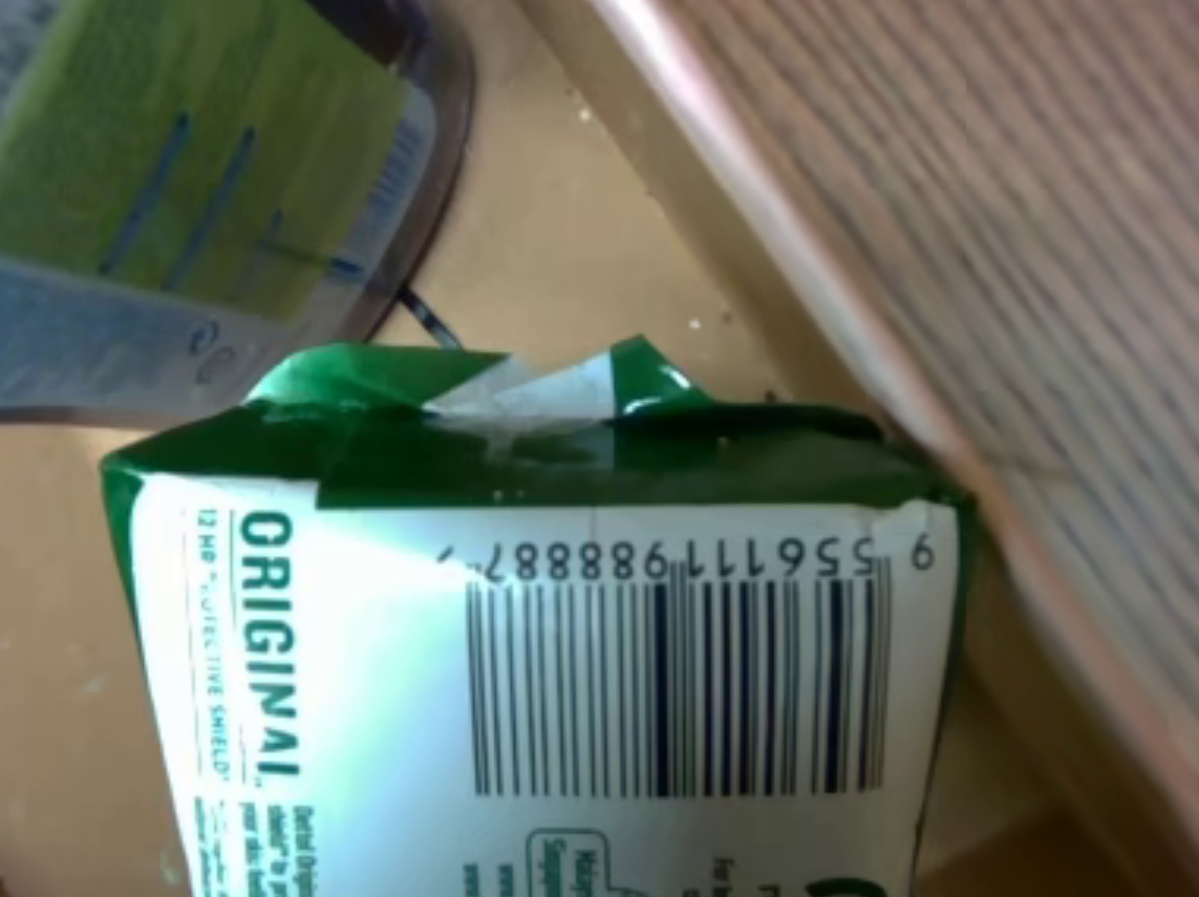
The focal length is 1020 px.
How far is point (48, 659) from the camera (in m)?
0.20
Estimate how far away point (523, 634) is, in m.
0.06
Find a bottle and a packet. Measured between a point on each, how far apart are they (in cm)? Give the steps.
Bottle: at (180, 177), depth ≈ 10.3 cm
Packet: at (546, 605), depth ≈ 6.2 cm
Offset across the image ≈ 5.6 cm
Depth offset = 10.3 − 6.2 = 4.1 cm
Distance = √(offset across the image² + depth offset²) = √(5.6² + 4.1²) = 6.9 cm
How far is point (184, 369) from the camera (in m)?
0.13
